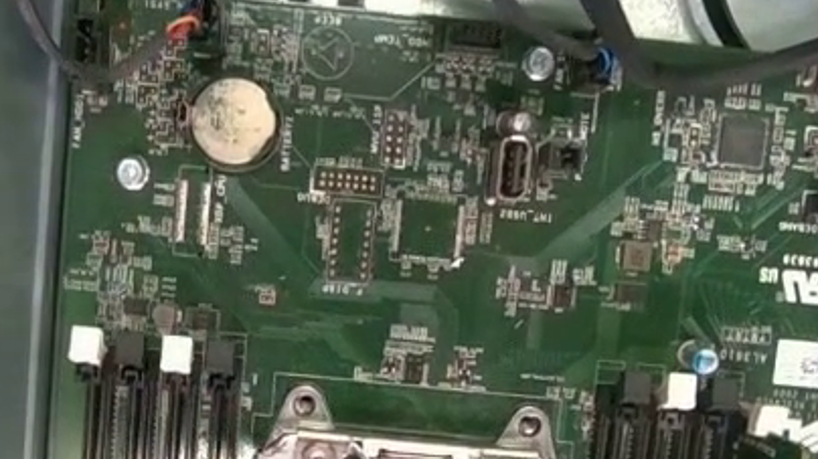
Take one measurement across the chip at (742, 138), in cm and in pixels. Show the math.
Real size ≈ 1.3 cm
Edges: (739, 167), (746, 115)
Apparent size = √((746 − 739)² + (167 − 115)²) = 52 px
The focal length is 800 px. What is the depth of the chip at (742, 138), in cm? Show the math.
Depth = focal length × real size / apparent size = 800 × 1.3 / 52 = 20.0 cm
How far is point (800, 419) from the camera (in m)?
0.203
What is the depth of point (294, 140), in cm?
19.5
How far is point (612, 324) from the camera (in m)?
0.200
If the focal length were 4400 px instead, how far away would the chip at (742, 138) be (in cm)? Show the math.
Depth = focal length × real size / apparent size = 4400 × 1.3 / 52 = 110.0 cm
